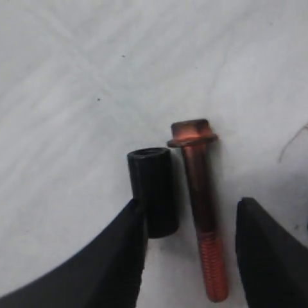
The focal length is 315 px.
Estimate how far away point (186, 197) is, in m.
0.14
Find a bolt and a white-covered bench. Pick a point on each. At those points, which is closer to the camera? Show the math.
Bolt: pixel (201, 212), depth ≈ 12.6 cm
White-covered bench: pixel (58, 77), depth ≈ 15.2 cm
Compare the depths: 12.6 < 15.2
Closer to the camera: bolt
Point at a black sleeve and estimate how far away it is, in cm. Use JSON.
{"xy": [154, 191], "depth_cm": 12.2}
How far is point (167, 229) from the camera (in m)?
0.12
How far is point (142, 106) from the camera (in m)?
0.14
